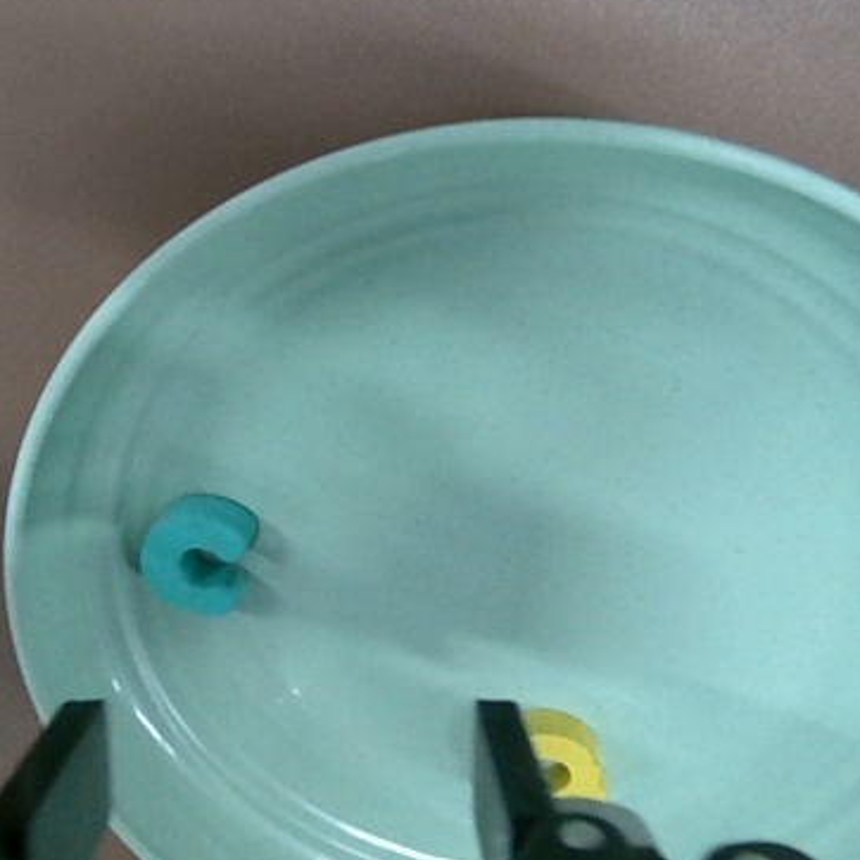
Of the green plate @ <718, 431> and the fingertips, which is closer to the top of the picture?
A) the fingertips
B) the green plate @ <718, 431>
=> B
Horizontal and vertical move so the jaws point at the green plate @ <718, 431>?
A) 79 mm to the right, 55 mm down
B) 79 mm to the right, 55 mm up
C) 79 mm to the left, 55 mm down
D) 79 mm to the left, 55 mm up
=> B
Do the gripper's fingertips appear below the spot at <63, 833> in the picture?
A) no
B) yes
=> A
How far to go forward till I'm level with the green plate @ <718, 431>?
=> 9 mm.
